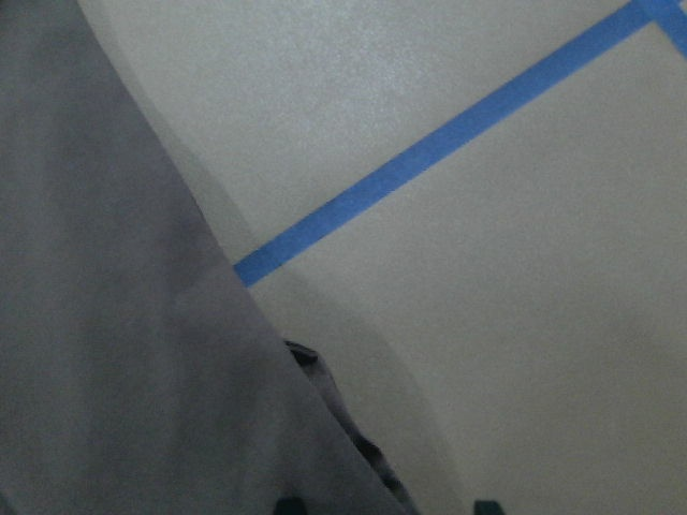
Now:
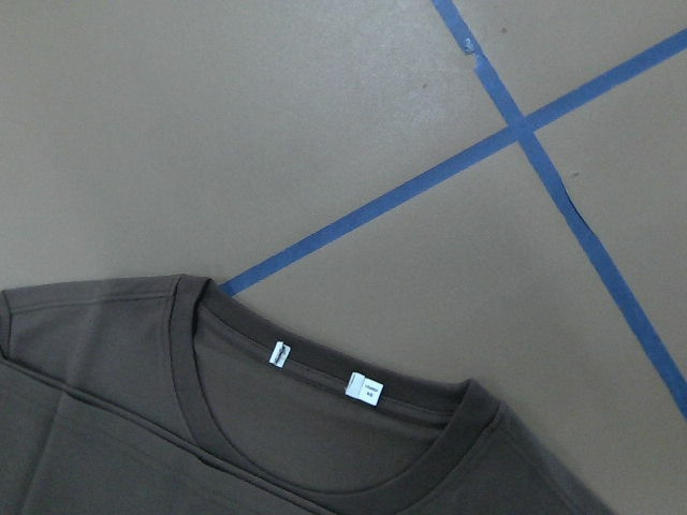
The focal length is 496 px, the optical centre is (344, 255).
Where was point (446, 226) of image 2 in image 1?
[554, 171]
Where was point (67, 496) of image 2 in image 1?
out of view
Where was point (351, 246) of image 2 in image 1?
[393, 219]
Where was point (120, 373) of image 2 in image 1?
[5, 479]
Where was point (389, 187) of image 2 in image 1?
[447, 115]
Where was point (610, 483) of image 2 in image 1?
out of view
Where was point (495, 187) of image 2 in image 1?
[630, 97]
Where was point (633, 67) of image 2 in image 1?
out of view
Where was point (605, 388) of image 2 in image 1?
out of view
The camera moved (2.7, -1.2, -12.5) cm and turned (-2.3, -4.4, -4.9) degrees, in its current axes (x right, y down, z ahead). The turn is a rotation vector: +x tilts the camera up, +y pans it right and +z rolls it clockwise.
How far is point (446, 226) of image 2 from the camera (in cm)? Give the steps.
Match in image 1: (554, 171)
Lens distortion: small
With the camera's turn undone = (554, 171) rotated by (2.3, 4.4, 4.9) degrees = (610, 168)
Disparity in x = 610 - 446 = 164 px
Pixels from centre = 610 - 344 = 266 px
Depth = (focal length · move right - pixels from centre · move ahead) / disparity = (496 · 2.7 - 266 · (-12.5)) / 164 = (1339.2 - (-3325)) / 164 = 4664.2 / 164 = 28.4 cm
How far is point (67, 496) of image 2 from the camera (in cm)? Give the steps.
Match in image 1: out of view, so can't triangulate
Depth ≈ 31.3 cm
